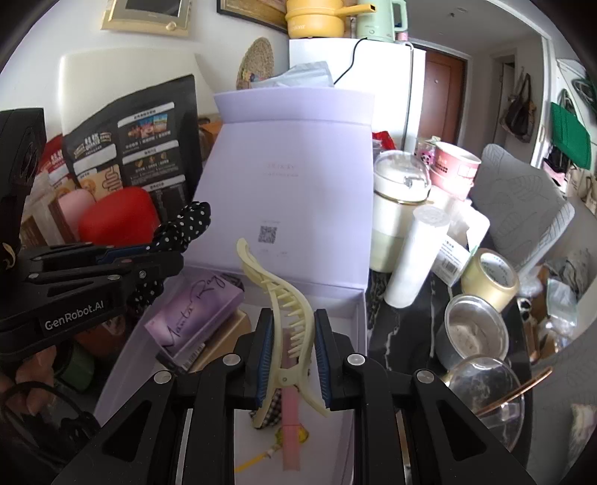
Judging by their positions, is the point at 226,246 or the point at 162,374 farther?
the point at 226,246

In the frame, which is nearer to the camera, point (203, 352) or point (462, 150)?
point (203, 352)

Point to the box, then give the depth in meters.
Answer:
(291,179), 0.262 meters

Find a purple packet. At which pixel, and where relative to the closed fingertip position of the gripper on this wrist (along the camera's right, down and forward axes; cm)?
[198, 313], offset (-8.4, 1.5, 5.3)

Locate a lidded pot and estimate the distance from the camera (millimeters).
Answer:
(401, 209), 244 millimeters

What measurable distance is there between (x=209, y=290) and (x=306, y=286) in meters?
0.097

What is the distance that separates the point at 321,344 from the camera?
0.293ft

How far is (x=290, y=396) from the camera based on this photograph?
0.529ft

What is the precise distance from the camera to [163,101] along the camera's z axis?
0.211 m

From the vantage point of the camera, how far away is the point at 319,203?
0.819ft

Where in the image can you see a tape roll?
[491,276]

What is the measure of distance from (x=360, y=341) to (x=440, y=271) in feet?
0.670

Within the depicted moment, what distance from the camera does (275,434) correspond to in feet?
0.501

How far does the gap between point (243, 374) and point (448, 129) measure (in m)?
3.948

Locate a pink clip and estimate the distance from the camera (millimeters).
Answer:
(289,422), 145 millimeters

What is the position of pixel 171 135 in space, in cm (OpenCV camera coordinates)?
(-15.7, -15.3, 23.5)

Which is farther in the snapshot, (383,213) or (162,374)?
(383,213)

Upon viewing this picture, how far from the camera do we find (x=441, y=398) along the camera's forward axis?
0.167ft

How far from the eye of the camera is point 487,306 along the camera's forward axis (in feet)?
0.659

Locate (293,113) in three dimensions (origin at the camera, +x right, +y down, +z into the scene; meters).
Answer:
(0.000, -0.198, 0.279)

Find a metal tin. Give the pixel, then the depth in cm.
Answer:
(472, 328), 22.0 cm

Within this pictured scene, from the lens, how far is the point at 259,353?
8.2cm

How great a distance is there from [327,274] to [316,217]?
6.3 cm
